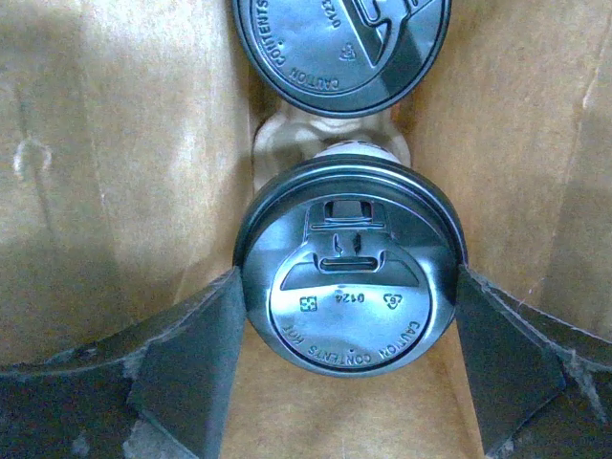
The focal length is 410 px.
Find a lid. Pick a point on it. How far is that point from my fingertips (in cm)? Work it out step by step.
Where the fingertips would meet: pixel (351, 277), depth ~ 15.0 cm
Lid: pixel (350, 255), depth ~ 13.8 cm
Forward = object depth - fingertip depth = 13.8 - 15.0 = -1.2 cm
Right of the fingertips ~ 0.0 cm
Down from the fingertips ~ -0.8 cm
Total distance = sqrt(forward**2 + right**2 + down**2) = sqrt((-1.2)**2 + 0.0**2 + (-0.8)**2) = 1.4 cm
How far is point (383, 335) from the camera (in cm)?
15.0
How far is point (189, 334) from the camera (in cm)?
9.4
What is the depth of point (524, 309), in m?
0.103
